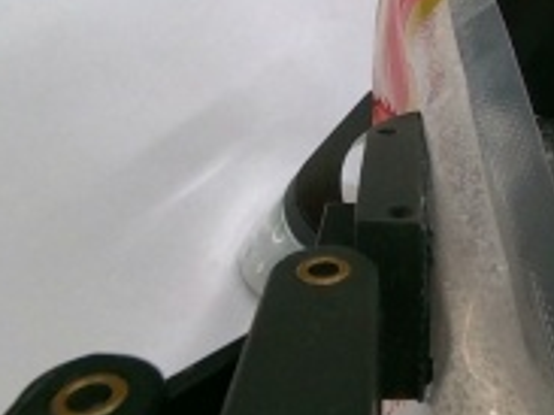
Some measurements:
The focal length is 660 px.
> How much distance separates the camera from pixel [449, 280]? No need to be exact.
Close to 8 cm.
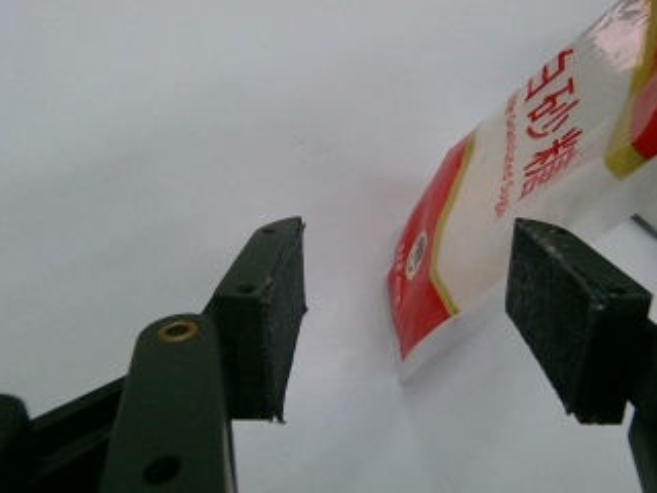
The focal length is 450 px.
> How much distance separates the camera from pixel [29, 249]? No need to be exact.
Close to 19 cm.
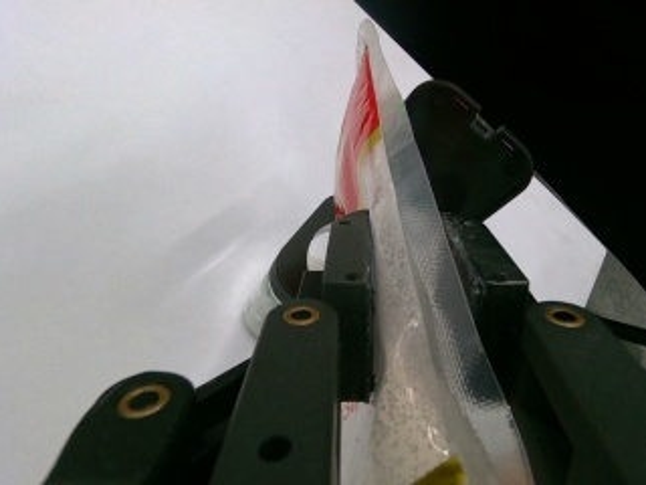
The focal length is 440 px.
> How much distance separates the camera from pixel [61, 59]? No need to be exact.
Close to 31 cm.
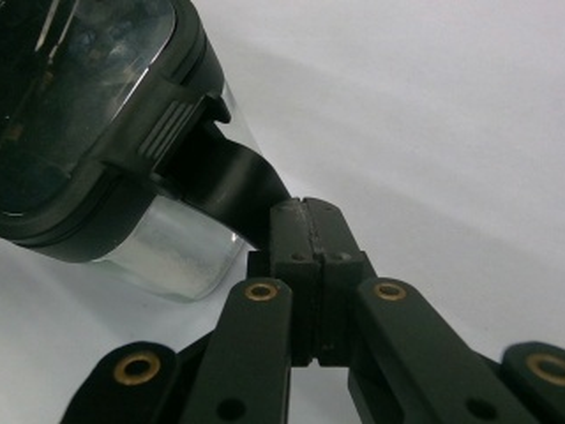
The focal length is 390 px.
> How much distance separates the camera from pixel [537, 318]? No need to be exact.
Close to 12 cm.
